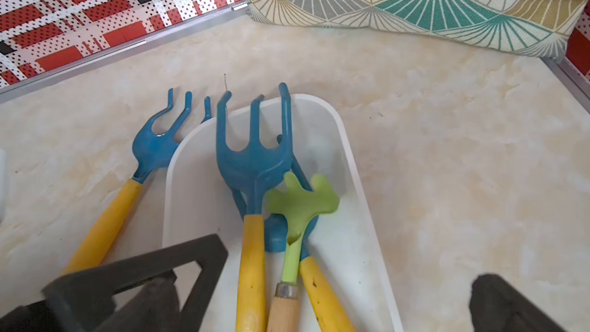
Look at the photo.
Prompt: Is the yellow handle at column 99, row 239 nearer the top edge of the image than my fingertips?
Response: yep

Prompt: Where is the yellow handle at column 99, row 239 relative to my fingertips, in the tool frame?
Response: left: 223 mm / down: 152 mm / forward: 171 mm

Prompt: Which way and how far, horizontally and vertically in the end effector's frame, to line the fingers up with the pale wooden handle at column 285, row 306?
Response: left: 29 mm / down: 144 mm

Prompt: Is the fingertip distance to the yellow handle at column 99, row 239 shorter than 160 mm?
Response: nope

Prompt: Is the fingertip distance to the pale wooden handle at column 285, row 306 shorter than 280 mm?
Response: yep

